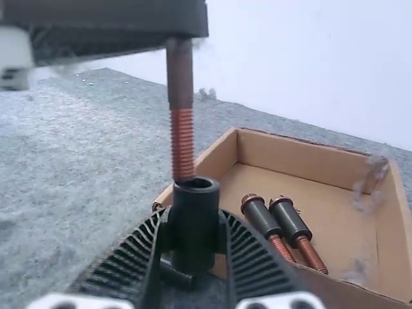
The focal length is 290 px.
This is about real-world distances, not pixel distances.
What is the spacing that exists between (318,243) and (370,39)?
30.2 centimetres

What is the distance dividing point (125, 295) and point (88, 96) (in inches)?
20.15

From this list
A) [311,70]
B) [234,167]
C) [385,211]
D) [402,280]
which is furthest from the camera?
[311,70]

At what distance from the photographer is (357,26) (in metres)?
0.393

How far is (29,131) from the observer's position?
0.383m

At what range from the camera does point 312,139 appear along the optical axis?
43.1cm

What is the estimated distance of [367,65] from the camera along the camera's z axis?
407 mm

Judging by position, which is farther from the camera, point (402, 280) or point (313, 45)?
point (313, 45)

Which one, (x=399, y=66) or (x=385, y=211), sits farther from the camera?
(x=399, y=66)

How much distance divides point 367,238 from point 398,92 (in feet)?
0.830

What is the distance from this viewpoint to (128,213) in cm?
25.1

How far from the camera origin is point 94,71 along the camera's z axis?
0.678m

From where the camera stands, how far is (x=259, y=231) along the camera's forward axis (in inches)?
8.70

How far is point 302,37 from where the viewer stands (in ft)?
1.433

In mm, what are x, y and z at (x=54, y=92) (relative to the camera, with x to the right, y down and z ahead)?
(-286, -114, 531)

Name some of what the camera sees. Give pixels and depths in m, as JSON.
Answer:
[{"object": "sleeve", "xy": [193, 200], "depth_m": 0.109}]

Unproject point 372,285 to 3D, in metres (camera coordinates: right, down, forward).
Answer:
(0.110, 0.090, 0.200)

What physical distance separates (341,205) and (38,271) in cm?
25.7
